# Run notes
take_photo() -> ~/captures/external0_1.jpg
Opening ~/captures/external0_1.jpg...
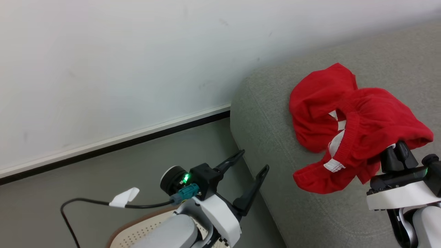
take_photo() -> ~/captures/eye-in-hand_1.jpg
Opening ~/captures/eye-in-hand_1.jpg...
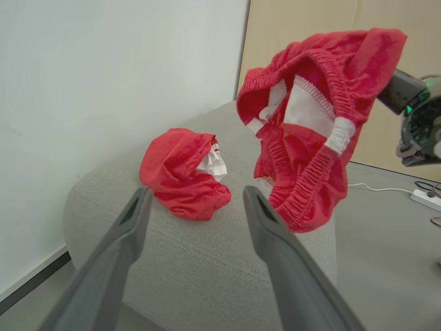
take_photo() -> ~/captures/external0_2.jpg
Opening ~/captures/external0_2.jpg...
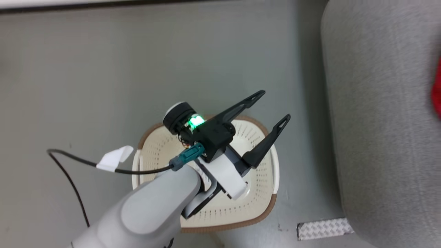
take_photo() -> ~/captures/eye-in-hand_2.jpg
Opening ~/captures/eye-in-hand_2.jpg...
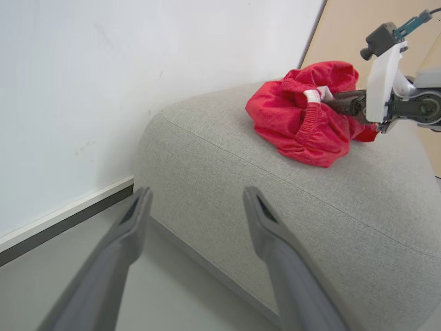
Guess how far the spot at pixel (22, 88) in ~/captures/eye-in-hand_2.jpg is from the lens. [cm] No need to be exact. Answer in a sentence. I'd say 32 centimetres.
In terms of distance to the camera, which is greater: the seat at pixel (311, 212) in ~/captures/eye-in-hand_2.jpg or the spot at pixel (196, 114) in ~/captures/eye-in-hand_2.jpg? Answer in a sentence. It would be the spot at pixel (196, 114) in ~/captures/eye-in-hand_2.jpg.
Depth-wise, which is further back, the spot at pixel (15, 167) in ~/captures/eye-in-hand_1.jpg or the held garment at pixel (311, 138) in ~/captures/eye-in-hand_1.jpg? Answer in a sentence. The spot at pixel (15, 167) in ~/captures/eye-in-hand_1.jpg is deeper.
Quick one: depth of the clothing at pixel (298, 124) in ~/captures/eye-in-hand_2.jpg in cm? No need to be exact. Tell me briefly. Around 35 centimetres.
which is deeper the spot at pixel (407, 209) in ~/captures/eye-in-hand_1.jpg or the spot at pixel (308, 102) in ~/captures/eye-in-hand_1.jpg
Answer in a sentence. It's the spot at pixel (407, 209) in ~/captures/eye-in-hand_1.jpg.
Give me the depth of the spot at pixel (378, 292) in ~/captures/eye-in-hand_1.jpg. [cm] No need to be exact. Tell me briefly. 69 centimetres from the camera.
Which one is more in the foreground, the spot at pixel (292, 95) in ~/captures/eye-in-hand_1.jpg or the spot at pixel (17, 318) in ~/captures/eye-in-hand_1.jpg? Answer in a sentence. That would be the spot at pixel (292, 95) in ~/captures/eye-in-hand_1.jpg.
